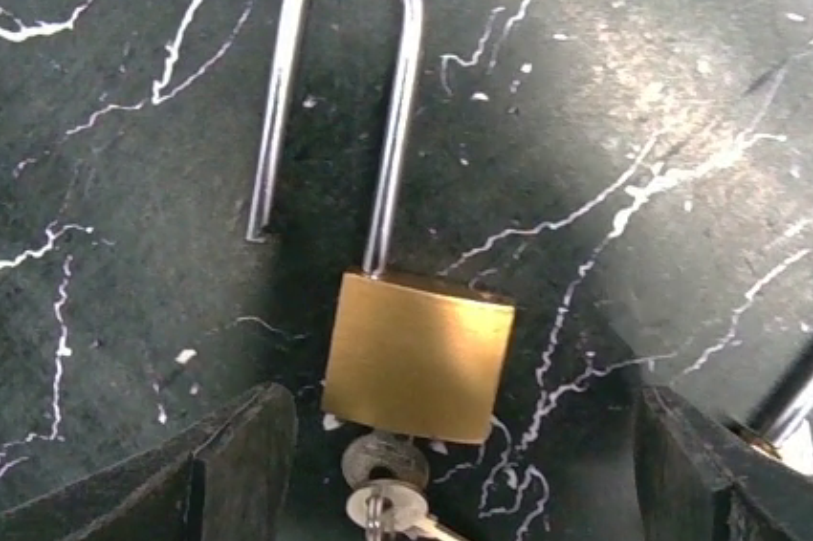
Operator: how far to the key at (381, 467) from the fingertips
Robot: 1.9cm
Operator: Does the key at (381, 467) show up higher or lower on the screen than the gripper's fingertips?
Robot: lower
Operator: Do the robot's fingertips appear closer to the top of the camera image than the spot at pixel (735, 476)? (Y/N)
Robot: Y
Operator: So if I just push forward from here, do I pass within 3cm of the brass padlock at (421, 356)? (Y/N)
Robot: Y
